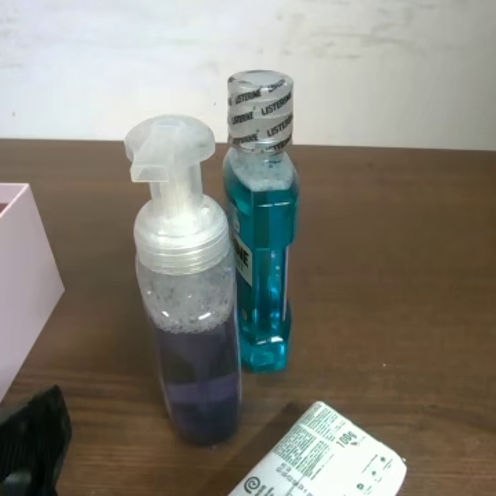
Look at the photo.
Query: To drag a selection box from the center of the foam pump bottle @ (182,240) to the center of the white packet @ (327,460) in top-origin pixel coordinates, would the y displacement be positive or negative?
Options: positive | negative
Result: positive
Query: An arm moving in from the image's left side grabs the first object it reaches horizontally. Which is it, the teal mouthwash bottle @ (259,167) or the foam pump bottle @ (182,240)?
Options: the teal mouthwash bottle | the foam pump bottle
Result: the foam pump bottle
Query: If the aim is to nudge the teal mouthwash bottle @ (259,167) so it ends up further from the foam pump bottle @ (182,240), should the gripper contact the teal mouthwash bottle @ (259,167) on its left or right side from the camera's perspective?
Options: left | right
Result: left
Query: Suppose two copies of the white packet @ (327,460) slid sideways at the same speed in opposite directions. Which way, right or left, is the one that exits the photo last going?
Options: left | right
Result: left
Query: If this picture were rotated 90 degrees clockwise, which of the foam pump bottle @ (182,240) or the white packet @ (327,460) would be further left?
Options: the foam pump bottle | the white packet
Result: the white packet
